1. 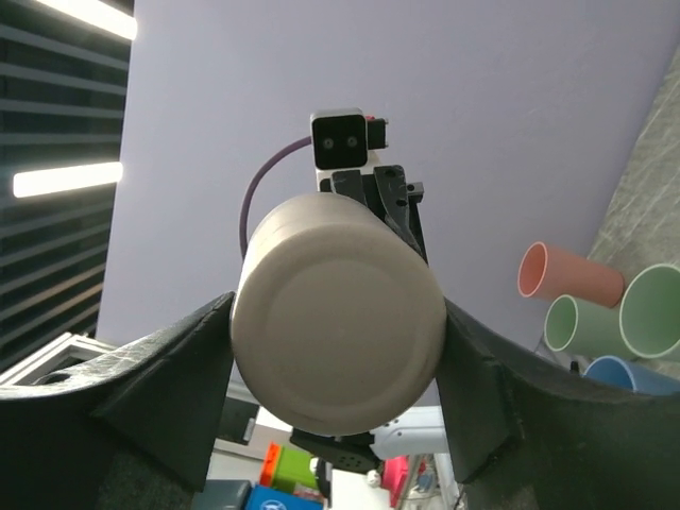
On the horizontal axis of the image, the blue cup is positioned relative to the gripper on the right.
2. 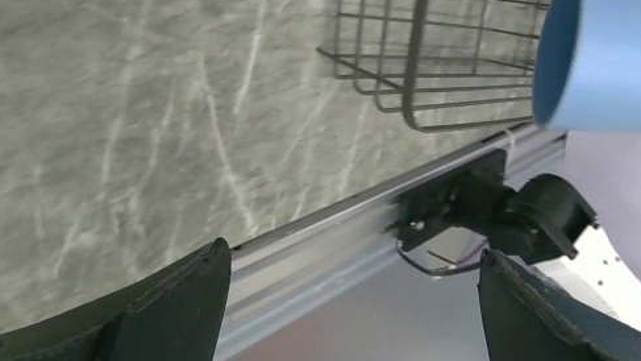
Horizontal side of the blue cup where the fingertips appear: left
